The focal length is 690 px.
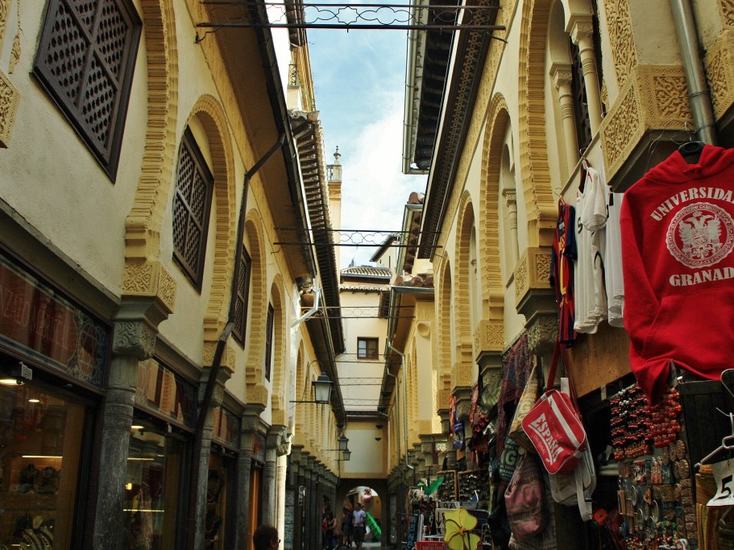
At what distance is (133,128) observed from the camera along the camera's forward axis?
20.8 ft

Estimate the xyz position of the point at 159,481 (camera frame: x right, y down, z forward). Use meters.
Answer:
(-2.26, 2.26, 7.61)

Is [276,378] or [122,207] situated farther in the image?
[276,378]

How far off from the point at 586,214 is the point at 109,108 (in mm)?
3982

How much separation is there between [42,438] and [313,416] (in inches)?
750

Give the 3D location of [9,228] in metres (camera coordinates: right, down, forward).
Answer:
(-2.13, -0.28, 4.17)

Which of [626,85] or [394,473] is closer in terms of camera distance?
[626,85]

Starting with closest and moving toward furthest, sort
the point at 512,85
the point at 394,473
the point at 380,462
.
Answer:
the point at 512,85
the point at 394,473
the point at 380,462

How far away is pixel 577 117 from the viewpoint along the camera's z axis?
6684mm

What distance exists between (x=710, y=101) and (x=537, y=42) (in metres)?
3.42

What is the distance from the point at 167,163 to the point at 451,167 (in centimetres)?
683

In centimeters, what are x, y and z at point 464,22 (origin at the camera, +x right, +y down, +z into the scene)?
(128, -331, 908)

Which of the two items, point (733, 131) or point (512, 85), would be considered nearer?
point (733, 131)

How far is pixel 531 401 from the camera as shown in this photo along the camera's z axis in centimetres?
636

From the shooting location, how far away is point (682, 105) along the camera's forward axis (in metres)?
4.01

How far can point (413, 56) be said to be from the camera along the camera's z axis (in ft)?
41.2

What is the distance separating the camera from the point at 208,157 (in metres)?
9.28

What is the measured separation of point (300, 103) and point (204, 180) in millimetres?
7571

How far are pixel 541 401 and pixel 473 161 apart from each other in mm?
5596

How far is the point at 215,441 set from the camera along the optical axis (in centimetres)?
997

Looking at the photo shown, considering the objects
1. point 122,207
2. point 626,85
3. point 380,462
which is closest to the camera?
point 626,85

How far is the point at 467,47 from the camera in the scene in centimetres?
952

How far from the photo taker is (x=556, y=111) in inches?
271
